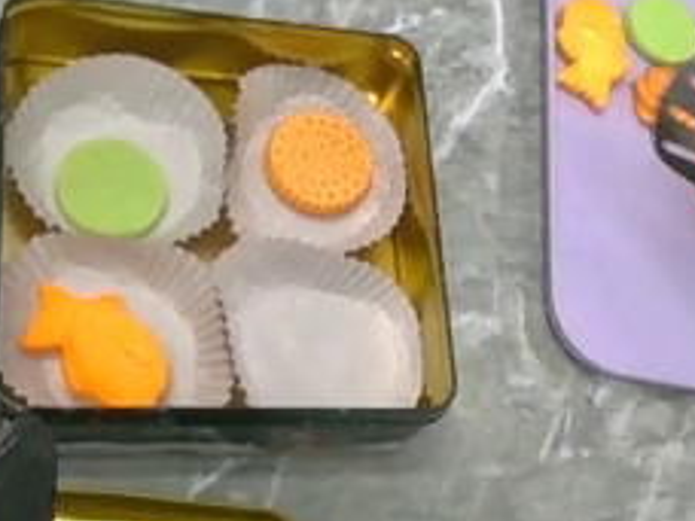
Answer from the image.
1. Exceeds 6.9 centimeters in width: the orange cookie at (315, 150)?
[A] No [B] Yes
[A] No
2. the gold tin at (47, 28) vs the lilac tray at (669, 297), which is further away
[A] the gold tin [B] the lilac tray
[B] the lilac tray
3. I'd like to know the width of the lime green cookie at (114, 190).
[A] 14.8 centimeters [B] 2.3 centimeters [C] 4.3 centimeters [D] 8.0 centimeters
[C] 4.3 centimeters
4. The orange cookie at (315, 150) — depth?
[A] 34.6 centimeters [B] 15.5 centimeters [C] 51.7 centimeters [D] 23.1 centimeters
[C] 51.7 centimeters
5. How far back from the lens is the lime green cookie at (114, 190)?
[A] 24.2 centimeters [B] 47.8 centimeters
[B] 47.8 centimeters
